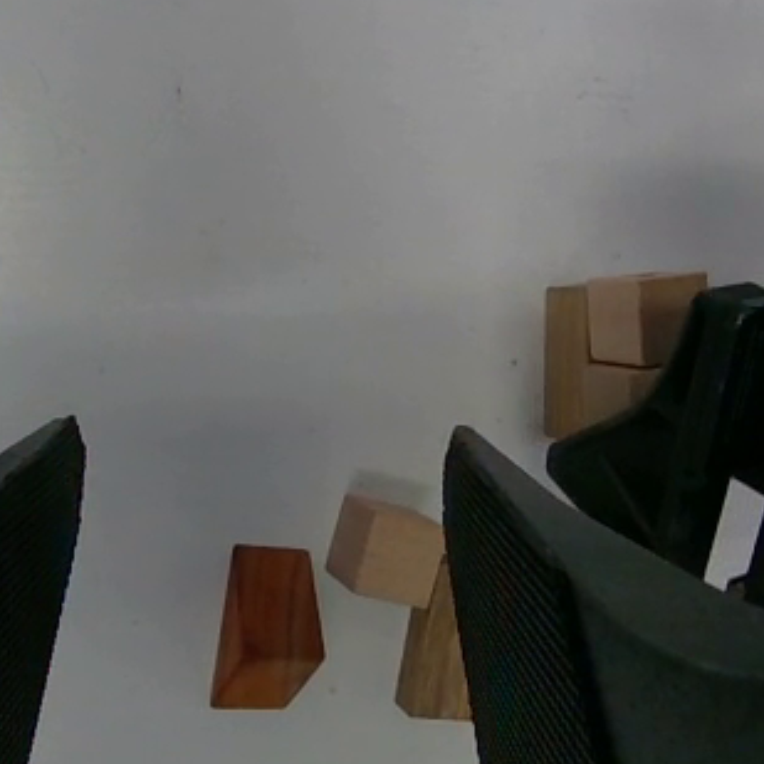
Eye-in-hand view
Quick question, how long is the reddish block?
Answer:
Approx. 5.6 cm
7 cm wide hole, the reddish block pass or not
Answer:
Yep
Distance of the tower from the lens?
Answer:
Approx. 34.0 cm
